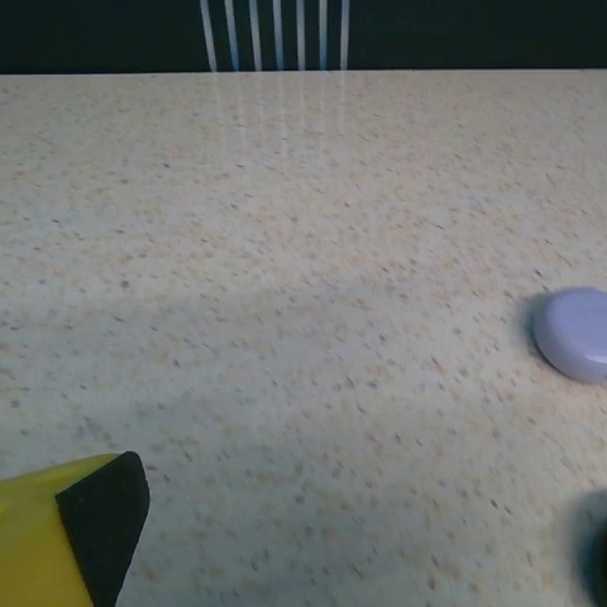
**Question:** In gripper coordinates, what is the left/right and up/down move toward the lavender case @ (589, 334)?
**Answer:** right by 90 mm; down by 37 mm

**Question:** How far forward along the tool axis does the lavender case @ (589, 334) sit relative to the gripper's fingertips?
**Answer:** roughly 119 mm

